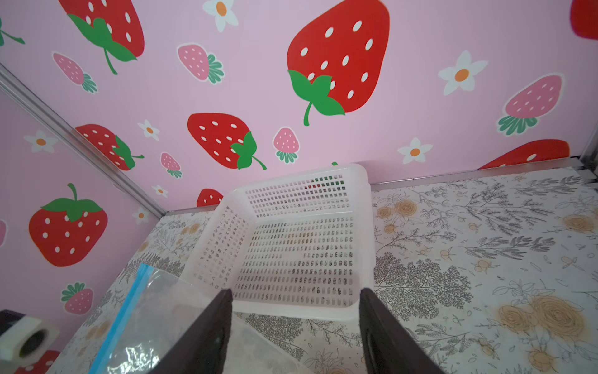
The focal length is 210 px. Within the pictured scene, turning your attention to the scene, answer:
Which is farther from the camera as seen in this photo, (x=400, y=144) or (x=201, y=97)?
(x=201, y=97)

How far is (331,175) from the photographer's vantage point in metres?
0.440

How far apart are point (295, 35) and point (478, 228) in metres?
0.436

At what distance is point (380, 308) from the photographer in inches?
3.07

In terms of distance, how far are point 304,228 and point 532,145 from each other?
46.0 centimetres

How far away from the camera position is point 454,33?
0.312 metres

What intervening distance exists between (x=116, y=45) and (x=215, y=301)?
0.598 meters

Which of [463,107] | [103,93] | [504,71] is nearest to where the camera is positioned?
[504,71]

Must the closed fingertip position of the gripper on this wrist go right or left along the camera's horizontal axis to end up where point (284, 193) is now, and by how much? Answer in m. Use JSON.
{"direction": "left", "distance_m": 0.026}

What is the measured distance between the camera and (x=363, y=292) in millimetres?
89

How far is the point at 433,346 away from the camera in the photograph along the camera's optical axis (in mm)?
275

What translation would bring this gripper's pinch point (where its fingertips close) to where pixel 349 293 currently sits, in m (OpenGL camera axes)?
(0.093, -0.128, -0.263)

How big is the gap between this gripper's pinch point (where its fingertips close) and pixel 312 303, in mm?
316

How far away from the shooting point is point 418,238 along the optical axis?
376 millimetres

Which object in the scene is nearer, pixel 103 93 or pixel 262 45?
pixel 262 45

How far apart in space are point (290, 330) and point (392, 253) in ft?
0.717

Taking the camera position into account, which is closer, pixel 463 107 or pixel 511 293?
pixel 511 293

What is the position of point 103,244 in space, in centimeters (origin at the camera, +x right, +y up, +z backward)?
(-64.3, -19.6, -70.0)

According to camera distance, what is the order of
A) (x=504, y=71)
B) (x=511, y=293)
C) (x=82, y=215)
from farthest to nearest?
1. (x=82, y=215)
2. (x=504, y=71)
3. (x=511, y=293)

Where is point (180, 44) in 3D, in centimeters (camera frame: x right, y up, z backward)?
(-23.0, 25.6, -41.8)

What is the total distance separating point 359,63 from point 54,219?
90.0cm

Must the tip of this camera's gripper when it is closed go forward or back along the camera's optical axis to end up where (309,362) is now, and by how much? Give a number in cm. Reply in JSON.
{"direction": "forward", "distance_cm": 22.2}

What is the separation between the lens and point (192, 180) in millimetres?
697

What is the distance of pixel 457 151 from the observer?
42.5 cm

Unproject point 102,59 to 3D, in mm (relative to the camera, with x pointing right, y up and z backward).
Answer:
(-440, 260, -477)

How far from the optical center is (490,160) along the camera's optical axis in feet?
1.390
